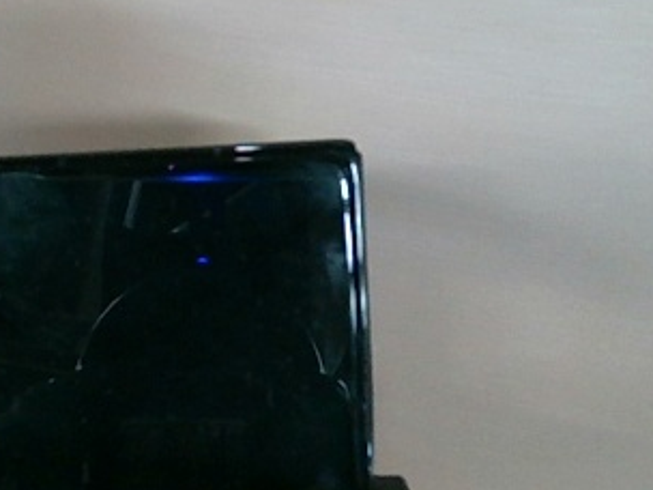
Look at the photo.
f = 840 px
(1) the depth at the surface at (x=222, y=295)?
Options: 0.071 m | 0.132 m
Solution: 0.132 m
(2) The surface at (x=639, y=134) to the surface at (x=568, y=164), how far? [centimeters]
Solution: 1.8 cm
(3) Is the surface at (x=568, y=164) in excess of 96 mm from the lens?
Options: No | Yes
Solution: Yes
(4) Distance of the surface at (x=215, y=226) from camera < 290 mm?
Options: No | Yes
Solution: Yes
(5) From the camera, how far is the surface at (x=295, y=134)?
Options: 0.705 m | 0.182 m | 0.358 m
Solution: 0.182 m
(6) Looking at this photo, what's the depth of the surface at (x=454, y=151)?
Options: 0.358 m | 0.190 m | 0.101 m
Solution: 0.190 m
